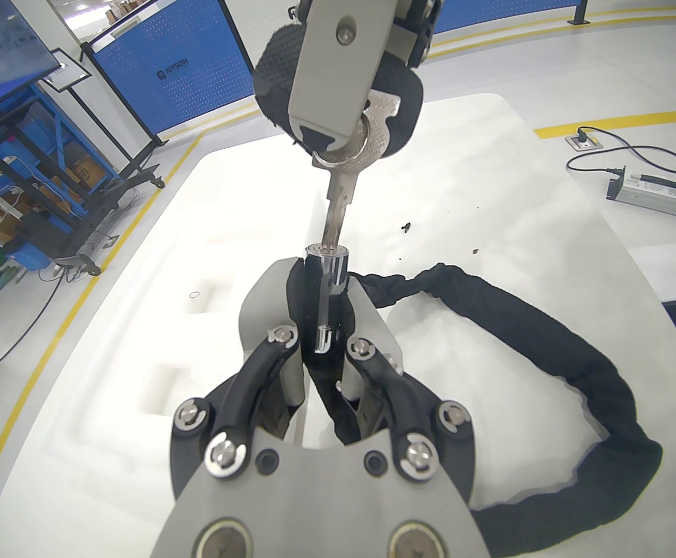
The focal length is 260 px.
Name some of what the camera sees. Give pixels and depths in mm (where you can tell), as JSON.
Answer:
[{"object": "lock", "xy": [328, 274], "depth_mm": 110}, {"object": "keyhole", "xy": [328, 248], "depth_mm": 114}, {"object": "key", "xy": [339, 209], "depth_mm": 101}, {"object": "desk", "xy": [531, 209], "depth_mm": 265}, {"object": "cloth-covered chain", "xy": [531, 338]}]

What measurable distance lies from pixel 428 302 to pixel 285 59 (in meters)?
0.196

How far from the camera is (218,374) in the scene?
18.4 cm

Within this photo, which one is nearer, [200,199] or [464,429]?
[464,429]

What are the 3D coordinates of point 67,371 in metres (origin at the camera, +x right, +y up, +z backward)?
(-0.323, -0.110, -0.265)

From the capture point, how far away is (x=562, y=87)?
1.484m

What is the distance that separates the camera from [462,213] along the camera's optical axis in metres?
0.281

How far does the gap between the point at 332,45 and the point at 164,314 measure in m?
0.262

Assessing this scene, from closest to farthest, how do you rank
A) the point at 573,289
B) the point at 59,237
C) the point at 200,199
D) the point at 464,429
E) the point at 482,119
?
the point at 464,429, the point at 573,289, the point at 482,119, the point at 200,199, the point at 59,237

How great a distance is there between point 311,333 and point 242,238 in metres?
0.214

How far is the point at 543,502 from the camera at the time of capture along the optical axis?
12.8 centimetres

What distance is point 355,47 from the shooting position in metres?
0.066

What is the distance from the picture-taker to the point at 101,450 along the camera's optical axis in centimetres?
16.5

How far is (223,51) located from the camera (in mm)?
2252

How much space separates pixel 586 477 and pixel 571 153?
60.36 inches

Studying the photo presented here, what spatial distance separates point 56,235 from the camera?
1546 mm

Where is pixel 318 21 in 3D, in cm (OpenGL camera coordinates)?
(-0.5, 6.8, -6.4)
